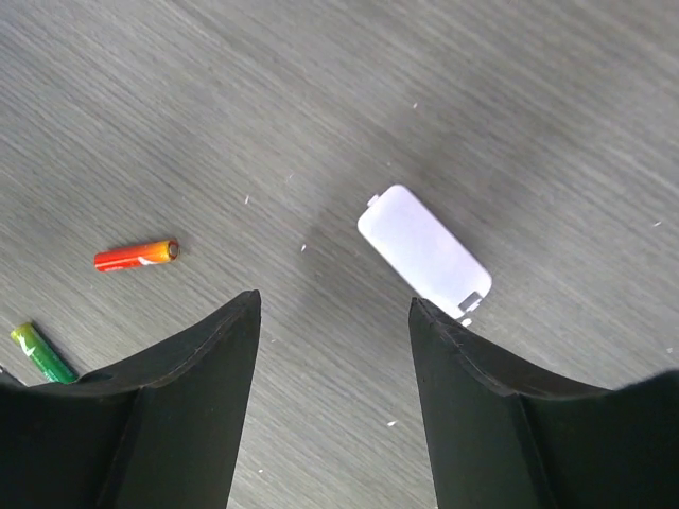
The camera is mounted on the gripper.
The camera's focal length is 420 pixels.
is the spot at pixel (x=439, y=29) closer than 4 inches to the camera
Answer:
no
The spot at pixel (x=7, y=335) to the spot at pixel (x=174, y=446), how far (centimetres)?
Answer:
Roughly 22.9 centimetres in a straight line.
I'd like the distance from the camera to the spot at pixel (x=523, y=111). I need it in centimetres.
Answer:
That's 16.2 centimetres.
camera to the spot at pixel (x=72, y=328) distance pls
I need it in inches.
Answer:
The spot at pixel (x=72, y=328) sits about 8.9 inches away.
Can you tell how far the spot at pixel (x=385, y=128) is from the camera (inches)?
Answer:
About 6.8 inches from the camera.
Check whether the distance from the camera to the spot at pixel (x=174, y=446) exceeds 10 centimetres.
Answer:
no
